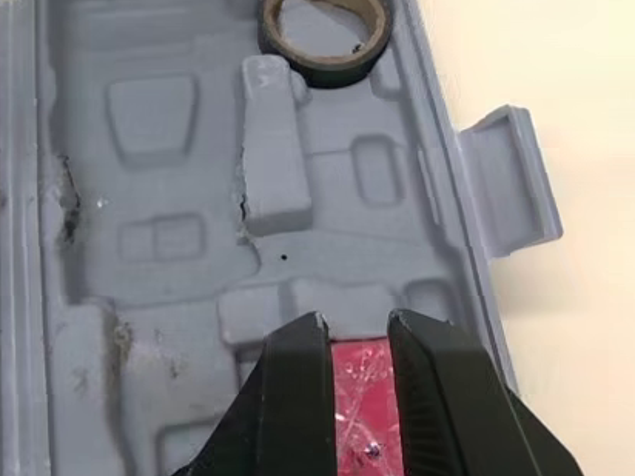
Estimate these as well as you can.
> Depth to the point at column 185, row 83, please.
7.5 in.
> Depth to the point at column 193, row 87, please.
7.6 in.
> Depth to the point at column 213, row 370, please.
6.3 in.
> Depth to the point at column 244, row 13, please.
8.0 in.
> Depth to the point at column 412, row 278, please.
6.9 in.
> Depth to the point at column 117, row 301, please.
6.6 in.
